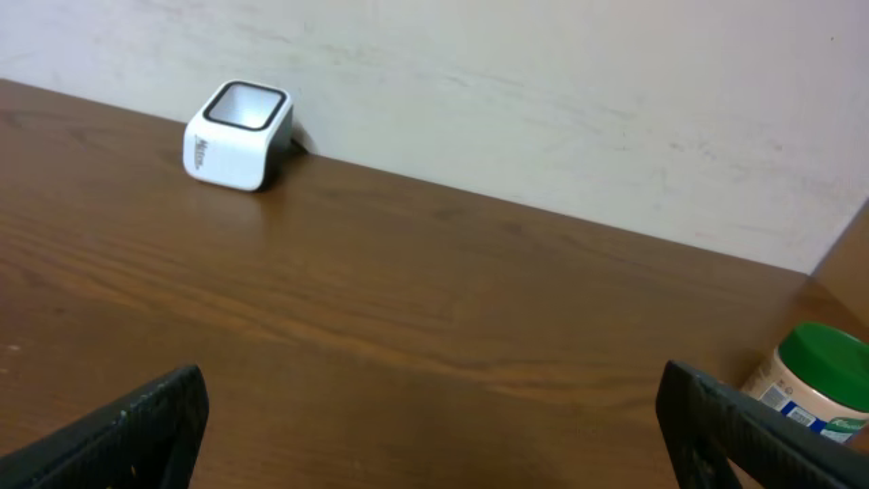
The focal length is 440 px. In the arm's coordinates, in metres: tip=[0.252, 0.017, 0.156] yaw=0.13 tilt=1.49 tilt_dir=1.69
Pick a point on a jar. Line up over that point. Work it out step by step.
Jar: at (814, 385)
Going straight down, the gripper lands: below the image
Gap right in the image ≈ 0.280 m
Gap up in the image ≈ 0.145 m
Image right, in the arm's axes = (cos(yaw), sin(yaw)) = (cos(0.13), sin(0.13)) = (0.992, 0.130)
Image up, in the arm's axes = (-sin(yaw), cos(yaw)) = (-0.130, 0.992)
Move = gap right × image right + gap up × image up = 0.280 × (0.992, 0.130) + 0.145 × (-0.130, 0.992) = (0.259, 0.180) m
New position = tip + move = (0.252, 0.017) + (0.259, 0.180) = (0.511, 0.197) m
Distance to move = √(0.259² + 0.180²) = 0.315 m
Already lined up (within 0.02 m)? 0.315 ≥ 0.02, so no
